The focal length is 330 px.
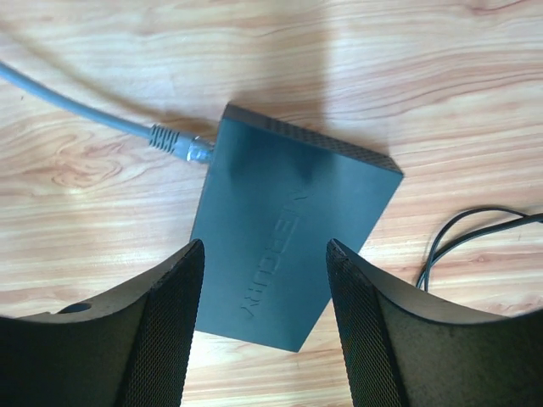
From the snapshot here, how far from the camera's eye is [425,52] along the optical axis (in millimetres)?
164

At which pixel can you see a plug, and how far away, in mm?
(191, 148), 173 mm

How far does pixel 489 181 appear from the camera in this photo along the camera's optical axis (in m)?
0.20

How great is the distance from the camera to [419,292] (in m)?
0.09

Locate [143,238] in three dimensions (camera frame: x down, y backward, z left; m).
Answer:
(0.025, -0.226, 0.085)

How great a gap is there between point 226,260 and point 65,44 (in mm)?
144

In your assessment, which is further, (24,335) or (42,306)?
(42,306)

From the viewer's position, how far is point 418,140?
0.616 feet

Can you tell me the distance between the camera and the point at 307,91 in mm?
174

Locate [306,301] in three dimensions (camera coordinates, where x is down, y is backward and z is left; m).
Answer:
(0.067, -0.220, -0.026)

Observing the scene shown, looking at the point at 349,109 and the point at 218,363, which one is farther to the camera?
the point at 218,363

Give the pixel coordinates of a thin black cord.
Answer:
(462, 233)

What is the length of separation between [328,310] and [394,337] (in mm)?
200

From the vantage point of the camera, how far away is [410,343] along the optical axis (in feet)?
0.21

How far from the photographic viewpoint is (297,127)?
0.591 feet

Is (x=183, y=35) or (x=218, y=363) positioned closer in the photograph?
(x=183, y=35)

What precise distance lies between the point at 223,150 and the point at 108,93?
0.07 metres

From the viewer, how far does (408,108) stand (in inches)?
7.03

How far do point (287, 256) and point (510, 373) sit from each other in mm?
159
